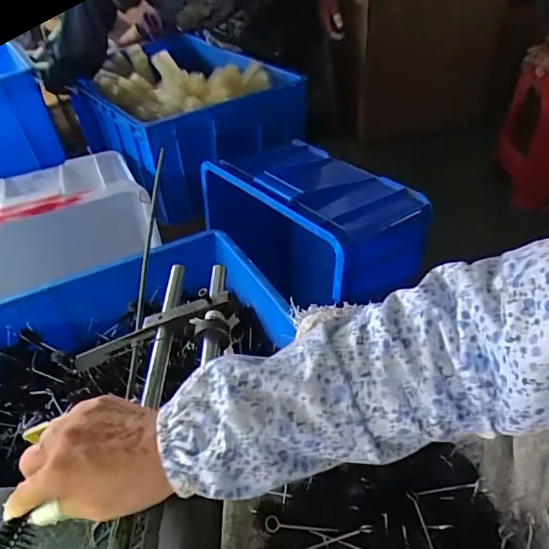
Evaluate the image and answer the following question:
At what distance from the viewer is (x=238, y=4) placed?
1.116 metres

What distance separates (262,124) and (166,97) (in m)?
0.212

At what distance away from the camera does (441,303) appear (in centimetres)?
30.6

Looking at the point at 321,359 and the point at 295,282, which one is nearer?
the point at 321,359

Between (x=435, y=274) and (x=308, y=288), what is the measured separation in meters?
0.927

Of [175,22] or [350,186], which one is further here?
[175,22]

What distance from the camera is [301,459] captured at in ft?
1.048

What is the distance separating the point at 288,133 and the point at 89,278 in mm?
517

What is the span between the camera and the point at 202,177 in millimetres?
1008

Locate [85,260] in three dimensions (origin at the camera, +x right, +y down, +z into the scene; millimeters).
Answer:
(-377, -28, 986)

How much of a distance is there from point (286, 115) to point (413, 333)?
0.835 metres

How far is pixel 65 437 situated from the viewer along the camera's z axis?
312 mm

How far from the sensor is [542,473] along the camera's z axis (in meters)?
0.384

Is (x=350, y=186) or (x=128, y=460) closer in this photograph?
(x=128, y=460)

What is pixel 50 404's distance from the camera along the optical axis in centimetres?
73.1

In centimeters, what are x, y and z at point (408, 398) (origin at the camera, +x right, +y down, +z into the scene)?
(8.3, 7.7, 30.6)

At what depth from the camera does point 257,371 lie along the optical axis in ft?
1.005

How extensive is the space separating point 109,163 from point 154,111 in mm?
151

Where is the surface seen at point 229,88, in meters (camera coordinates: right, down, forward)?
(-0.098, -0.410, 1.092)

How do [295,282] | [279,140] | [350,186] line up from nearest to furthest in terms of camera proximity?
[350,186]
[279,140]
[295,282]

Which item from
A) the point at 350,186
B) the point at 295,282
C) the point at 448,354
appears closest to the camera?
the point at 448,354

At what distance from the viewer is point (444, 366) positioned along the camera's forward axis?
300 millimetres
